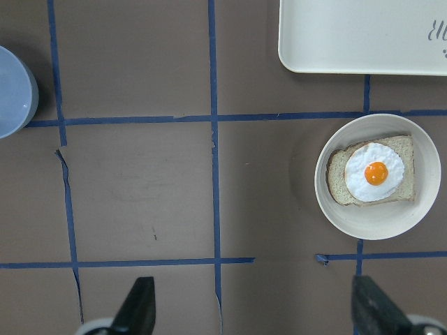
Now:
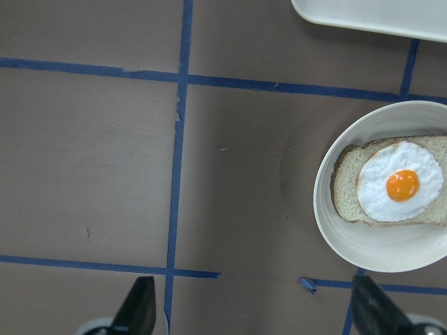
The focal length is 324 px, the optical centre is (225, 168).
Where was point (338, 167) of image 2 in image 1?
[329, 166]
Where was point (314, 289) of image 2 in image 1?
[327, 261]
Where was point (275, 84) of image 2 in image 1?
[277, 114]
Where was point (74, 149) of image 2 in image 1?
[142, 176]
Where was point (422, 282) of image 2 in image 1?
[407, 247]
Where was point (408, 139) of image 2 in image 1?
[374, 141]
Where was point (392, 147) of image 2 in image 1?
[363, 147]
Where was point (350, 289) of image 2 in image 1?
[354, 260]
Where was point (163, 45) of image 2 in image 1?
[200, 98]
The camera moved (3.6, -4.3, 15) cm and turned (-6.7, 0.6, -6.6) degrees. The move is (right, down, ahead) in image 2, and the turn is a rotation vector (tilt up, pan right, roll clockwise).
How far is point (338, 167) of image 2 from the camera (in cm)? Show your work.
In image 1: (329, 166)
Lens distortion: small
Without the rotation = (329, 166) rotated by (6.7, -0.6, 6.6) degrees = (328, 140)
Shift in y = 140 - 167 = -27 px
Pixels from centre = 140 - 168 = -28 px
Depth = (focal length · move down - pixels from centre · move ahead) / shift = (324 · (-4.3) - (-28) · 15) / (-27) = (-1393.2 - (-420)) / (-27) = -973.2 / (-27) = 36.0 cm
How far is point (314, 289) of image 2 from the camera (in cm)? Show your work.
In image 1: (327, 261)
Lens distortion: small
Without the rotation = (327, 261) rotated by (6.7, -0.6, 6.6) degrees = (312, 231)
Shift in y = 231 - 289 = -58 px
Pixels from centre = 231 - 168 = 63 px
Depth = (focal length · move down - pixels from centre · move ahead) / shift = (324 · (-4.3) - 63 · 15) / (-58) = (-1393.2 - 945) / (-58) = -2338.2 / (-58) = 40.3 cm
